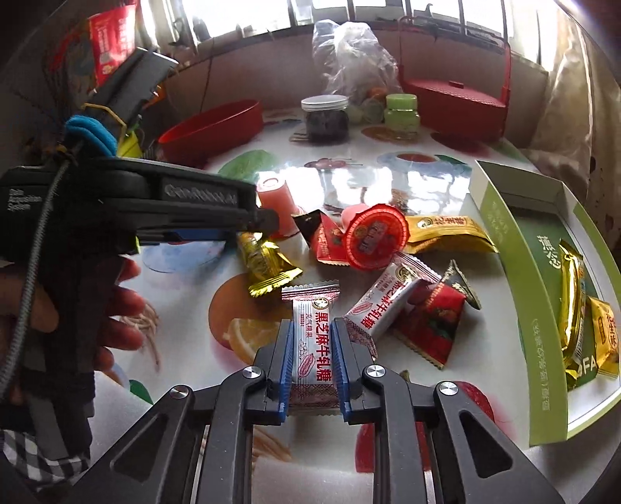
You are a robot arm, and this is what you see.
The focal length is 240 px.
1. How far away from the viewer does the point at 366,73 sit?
0.310 m
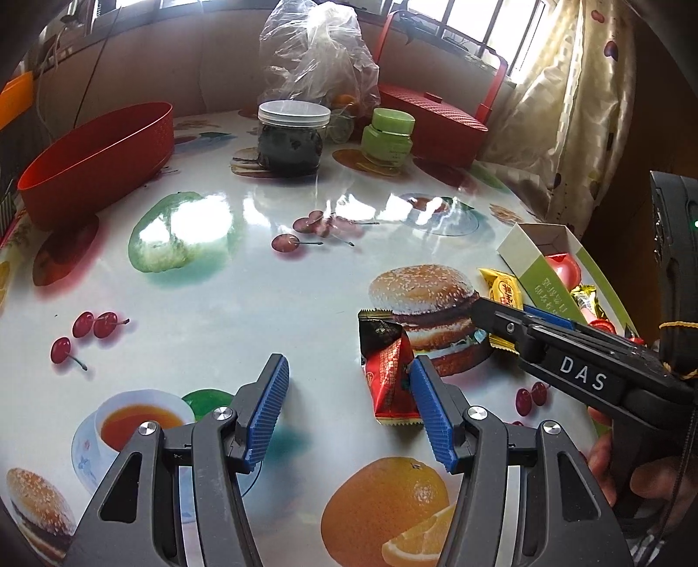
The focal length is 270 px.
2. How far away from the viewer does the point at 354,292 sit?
0.163 m
